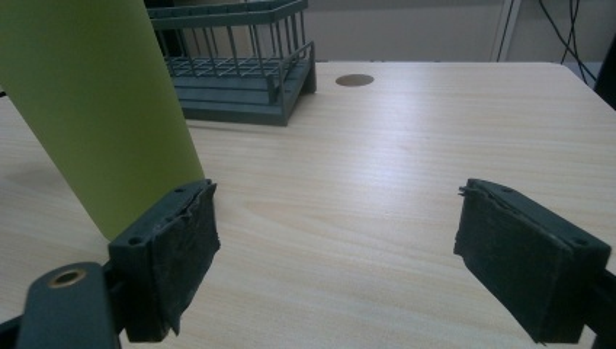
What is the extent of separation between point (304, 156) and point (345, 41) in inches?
57.72

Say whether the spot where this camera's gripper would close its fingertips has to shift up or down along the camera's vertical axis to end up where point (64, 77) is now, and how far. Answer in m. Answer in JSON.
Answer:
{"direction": "up", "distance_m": 0.048}

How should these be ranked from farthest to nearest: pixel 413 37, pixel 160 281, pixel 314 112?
pixel 413 37 > pixel 314 112 > pixel 160 281

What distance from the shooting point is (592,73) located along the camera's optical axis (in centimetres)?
127.6

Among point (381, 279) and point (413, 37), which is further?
point (413, 37)

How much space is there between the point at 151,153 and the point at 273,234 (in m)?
0.083

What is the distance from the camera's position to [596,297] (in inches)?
2.45

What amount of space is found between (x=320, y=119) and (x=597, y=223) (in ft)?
0.738

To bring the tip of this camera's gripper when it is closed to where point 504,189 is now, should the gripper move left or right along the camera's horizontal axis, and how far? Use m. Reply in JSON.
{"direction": "right", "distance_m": 0.045}

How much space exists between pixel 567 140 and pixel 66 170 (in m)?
0.347

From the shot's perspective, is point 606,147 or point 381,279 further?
point 606,147

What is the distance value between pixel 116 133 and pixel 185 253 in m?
0.106

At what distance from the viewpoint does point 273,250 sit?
18.3cm

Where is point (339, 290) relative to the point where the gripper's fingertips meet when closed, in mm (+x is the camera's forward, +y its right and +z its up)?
(46, 7, -52)

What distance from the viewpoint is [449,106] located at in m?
0.324

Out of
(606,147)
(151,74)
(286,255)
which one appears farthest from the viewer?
(606,147)

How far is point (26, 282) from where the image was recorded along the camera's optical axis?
0.588ft

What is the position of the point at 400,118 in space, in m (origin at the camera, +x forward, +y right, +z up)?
(0.311, 0.091, 0.055)

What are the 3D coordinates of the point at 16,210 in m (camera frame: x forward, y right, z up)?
(0.239, -0.221, -0.027)

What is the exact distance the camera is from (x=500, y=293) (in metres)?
0.081

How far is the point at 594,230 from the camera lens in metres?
0.175

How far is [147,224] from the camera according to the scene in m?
0.069

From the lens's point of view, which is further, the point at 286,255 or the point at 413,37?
the point at 413,37

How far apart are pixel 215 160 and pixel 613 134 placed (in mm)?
329

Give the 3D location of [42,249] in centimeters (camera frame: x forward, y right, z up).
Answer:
(20.1, -16.9, -4.8)

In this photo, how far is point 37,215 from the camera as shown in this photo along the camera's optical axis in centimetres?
23.1

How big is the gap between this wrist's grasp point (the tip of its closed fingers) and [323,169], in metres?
0.136
